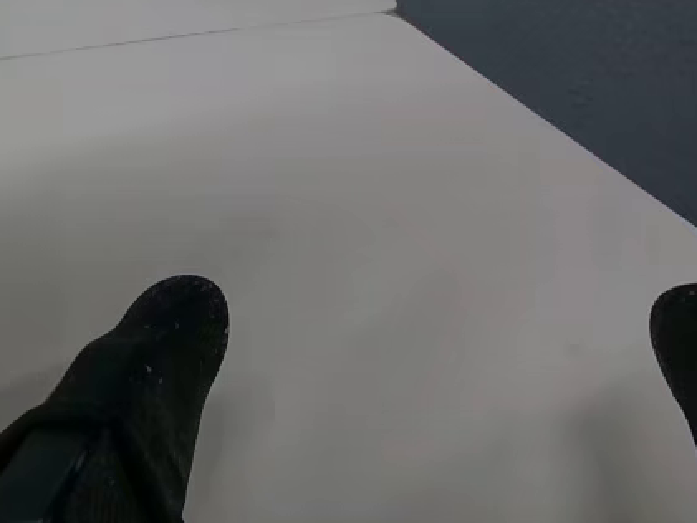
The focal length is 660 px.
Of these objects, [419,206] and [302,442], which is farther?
[419,206]

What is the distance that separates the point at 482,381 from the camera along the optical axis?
6.00 inches

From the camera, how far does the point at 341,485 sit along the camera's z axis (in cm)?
12.8

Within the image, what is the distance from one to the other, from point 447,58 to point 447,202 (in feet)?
0.428

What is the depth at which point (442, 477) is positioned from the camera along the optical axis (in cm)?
13.2

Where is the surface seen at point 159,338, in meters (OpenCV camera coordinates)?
(-0.023, 0.010, 0.082)

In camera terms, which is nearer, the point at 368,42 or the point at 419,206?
the point at 419,206

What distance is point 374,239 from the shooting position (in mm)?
195

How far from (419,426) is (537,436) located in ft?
0.085

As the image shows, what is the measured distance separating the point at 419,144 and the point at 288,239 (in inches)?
3.14

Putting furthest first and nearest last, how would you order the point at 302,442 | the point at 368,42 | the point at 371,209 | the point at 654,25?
the point at 654,25
the point at 368,42
the point at 371,209
the point at 302,442

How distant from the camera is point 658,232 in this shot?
0.215 m

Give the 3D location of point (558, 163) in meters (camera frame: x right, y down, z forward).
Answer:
(0.081, -0.038, 0.246)

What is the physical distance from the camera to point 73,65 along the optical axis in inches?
10.63

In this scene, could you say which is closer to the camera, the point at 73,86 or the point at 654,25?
the point at 73,86

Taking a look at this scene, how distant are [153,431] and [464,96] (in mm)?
242

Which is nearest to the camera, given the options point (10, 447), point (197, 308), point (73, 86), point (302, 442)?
point (10, 447)

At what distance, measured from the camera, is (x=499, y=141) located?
10.04 inches

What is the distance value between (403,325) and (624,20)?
1.370 ft

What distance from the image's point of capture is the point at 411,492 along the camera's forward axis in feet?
0.423

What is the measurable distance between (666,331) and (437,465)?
2.25 inches

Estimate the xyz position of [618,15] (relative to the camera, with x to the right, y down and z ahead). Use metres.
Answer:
(0.204, -0.186, 0.479)

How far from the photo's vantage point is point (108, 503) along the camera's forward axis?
0.214ft
